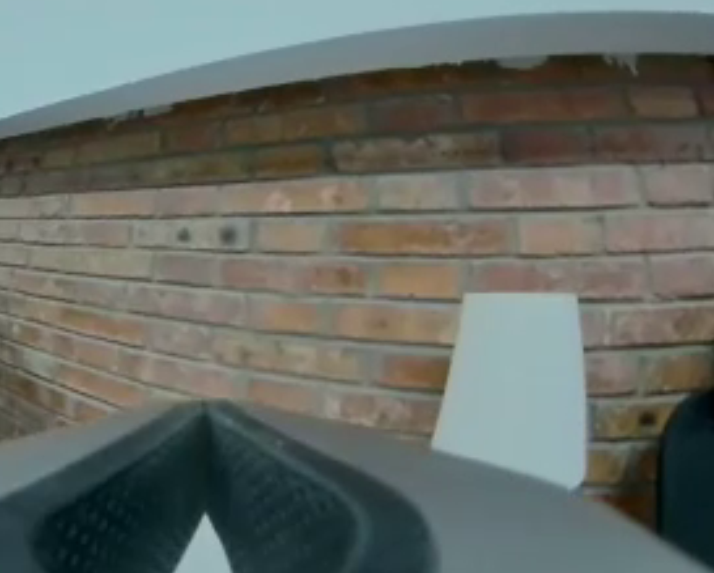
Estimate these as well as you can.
Question: Pixel (459,383) further away than pixel (435,299)?
Answer: No.

Question: distance from pixel (116,310) to pixel (27,364) in cm?
Answer: 30.8

Question: I need to know which of pixel (27,364) and pixel (503,150) is farther from the camera.
Answer: pixel (27,364)

Question: Find the real distance, not the image one, between pixel (396,213) and pixel (435,299). Use cm.
Answer: 12.9

Question: Pixel (116,310) closer than 100 cm to the lens?
Answer: Yes.

Question: Has pixel (137,399) got more than 30 cm of space between it and the camera?
Answer: Yes.

Question: What's the depth to pixel (396,213) in cm?
Answer: 57.4

Question: I'm wondering how far pixel (137,399) is from pixel (503,150). Use cm.
Answer: 70.5

